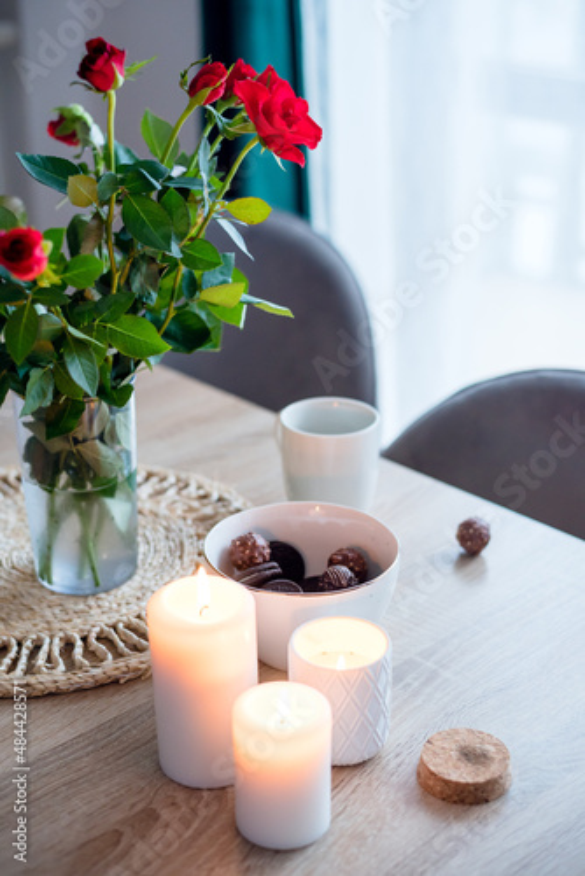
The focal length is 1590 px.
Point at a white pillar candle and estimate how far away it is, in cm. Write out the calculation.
Location: (200, 673)
Edges: (195, 787), (204, 570)
Size in pixels = √((204 − 195)² + (787 − 570)²) = 217 px
Actual size ≈ 14.2 cm
Distance from the camera = focal length × actual size ÷ size in pixels = 1590 × 14.2 ÷ 217 = 104.0 cm
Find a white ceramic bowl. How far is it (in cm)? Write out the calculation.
Location: (316, 552)
Edges: (214, 568), (396, 563)
Size in pixels = √((396 − 214)² + (568 − 563)²) = 182 px
Actual size ≈ 13.7 cm
Distance from the camera = focal length × actual size ÷ size in pixels = 1590 × 13.7 ÷ 182 = 119.7 cm
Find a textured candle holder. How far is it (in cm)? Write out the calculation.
Location: (347, 682)
Edges: (328, 619), (370, 757)
Size in pixels = √((370 − 328)² + (757 − 619)²) = 144 px
Actual size ≈ 9.7 cm
Distance from the camera = focal length × actual size ÷ size in pixels = 1590 × 9.7 ÷ 144 = 107.1 cm
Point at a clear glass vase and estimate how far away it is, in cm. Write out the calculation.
Location: (81, 498)
Edges: (86, 402), (86, 594)
Size in pixels = 594 − 402 = 192 px
Actual size ≈ 14.7 cm
Distance from the camera = focal length × actual size ÷ size in pixels = 1590 × 14.7 ÷ 192 = 121.7 cm
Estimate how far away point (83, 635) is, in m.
1.191
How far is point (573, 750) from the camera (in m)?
1.081
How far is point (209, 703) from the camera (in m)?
1.041
